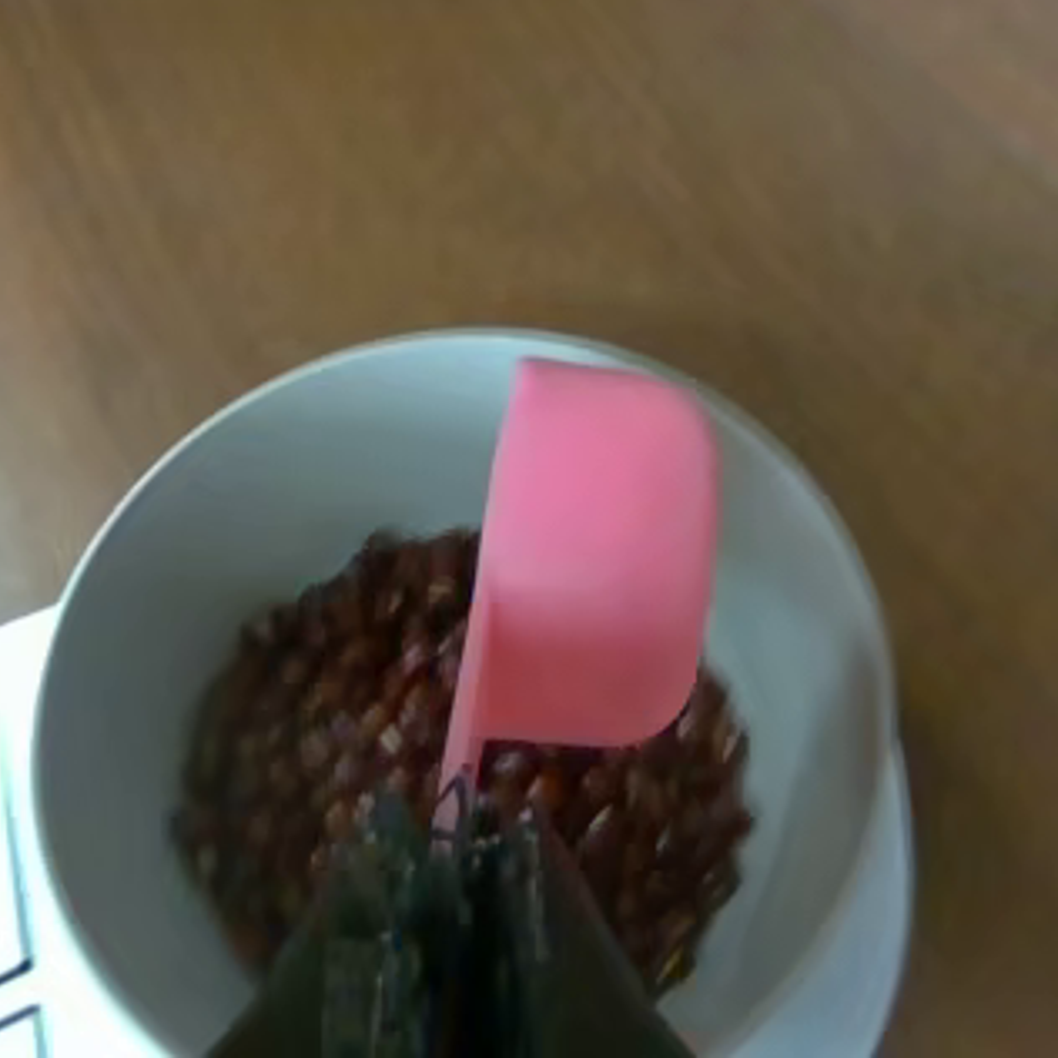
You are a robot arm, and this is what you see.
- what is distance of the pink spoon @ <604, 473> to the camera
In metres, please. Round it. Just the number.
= 0.12
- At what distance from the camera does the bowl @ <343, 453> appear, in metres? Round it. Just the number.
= 0.19
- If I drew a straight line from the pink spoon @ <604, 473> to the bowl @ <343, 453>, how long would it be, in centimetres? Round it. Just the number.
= 8
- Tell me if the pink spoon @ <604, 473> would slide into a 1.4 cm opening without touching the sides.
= No
